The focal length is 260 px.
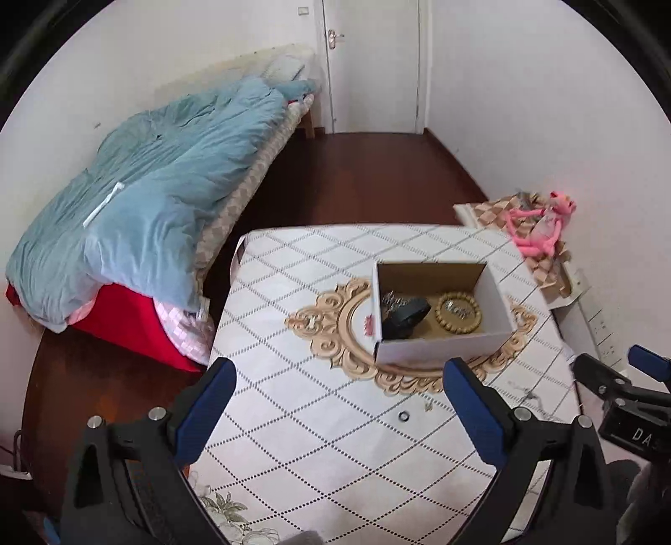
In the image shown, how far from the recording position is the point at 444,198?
1366 millimetres

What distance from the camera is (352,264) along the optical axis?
0.444 metres

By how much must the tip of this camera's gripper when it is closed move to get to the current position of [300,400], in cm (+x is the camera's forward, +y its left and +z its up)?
(17.2, 4.7, -11.2)

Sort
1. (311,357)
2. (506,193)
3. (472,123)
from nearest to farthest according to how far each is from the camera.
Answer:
(311,357), (506,193), (472,123)

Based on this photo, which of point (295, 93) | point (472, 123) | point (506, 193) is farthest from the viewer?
point (295, 93)

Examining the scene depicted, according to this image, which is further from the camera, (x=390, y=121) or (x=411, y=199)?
(x=390, y=121)

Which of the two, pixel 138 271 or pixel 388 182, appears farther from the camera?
pixel 388 182

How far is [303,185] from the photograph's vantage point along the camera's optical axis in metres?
1.513

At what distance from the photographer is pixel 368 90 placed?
179.1cm

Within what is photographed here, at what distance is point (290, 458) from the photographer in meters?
0.254

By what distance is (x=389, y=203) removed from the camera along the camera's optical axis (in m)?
1.341

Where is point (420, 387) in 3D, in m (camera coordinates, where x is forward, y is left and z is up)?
(0.305, -0.108, -0.132)

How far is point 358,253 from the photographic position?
461 millimetres

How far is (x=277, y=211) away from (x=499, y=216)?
1096 mm

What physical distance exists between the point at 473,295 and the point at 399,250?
6.25 inches

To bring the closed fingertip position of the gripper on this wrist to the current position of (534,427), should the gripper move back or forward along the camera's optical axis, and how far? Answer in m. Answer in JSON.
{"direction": "back", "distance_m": 0.076}

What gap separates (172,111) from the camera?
4.109 feet

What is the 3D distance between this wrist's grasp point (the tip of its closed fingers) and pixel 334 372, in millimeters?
211

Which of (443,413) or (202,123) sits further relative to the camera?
(202,123)

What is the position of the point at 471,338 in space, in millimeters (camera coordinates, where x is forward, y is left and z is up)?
(270, -158, -63)

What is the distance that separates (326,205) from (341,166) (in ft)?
1.656

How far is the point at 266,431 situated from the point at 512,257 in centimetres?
53.3

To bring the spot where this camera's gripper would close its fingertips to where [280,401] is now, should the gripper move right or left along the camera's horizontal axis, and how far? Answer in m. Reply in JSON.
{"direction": "left", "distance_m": 0.073}

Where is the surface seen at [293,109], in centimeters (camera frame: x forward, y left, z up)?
(124.6, 25.8, 103.6)

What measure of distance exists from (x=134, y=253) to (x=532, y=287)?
728 millimetres

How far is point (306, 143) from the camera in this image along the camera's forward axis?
2.014 meters

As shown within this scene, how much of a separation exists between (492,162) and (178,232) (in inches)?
56.70
